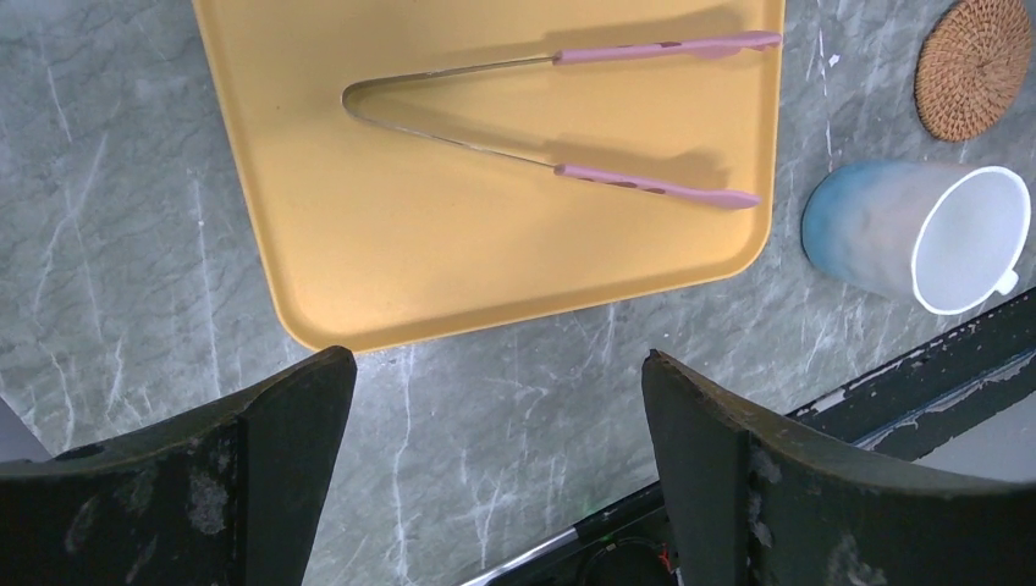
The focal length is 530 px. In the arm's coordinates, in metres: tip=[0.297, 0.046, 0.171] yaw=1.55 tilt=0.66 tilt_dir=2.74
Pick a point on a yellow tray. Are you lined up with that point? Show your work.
Yellow tray: pixel (429, 241)
Going straight down, the gripper lands at: (428, 251)
Gap right in the image ≈ 0.001 m
Gap up in the image ≈ 0.006 m
Image right, in the arm's axes = (cos(yaw), sin(yaw)) = (cos(1.55), sin(1.55)) = (0.021, 1.000)
Image up, in the arm's axes = (-sin(yaw), cos(yaw)) = (-1.000, 0.021)
Move = gap right × image right + gap up × image up = 0.001 × (0.021, 1.000) + 0.006 × (-1.000, 0.021) = (-0.006, 0.001) m
New position = tip + move = (0.297, 0.046) + (-0.006, 0.001) = (0.291, 0.047) m
Length of the move = √((-0.006)² + 0.001²) = 0.006 m
Lined up (within 0.02 m)? 0.006 < 0.02, so yes
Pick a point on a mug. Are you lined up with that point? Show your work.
Mug: pixel (915, 226)
Going straight down, the gripper lands at: (428, 251)
Gap right in the image ≈ 0.259 m
Gap up in the image ≈ 0.017 m
Image right, in the arm's axes = (cos(yaw), sin(yaw)) = (cos(1.55), sin(1.55)) = (0.021, 1.000)
Image up, in the arm's axes = (-sin(yaw), cos(yaw)) = (-1.000, 0.021)
Move = gap right × image right + gap up × image up = 0.259 × (0.021, 1.000) + 0.017 × (-1.000, 0.021) = (-0.012, 0.259) m
New position = tip + move = (0.297, 0.046) + (-0.012, 0.259) = (0.285, 0.305) m
Length of the move = √((-0.012)² + 0.259²) = 0.259 m
Lined up (within 0.02 m)? 0.259 ≥ 0.02, so no
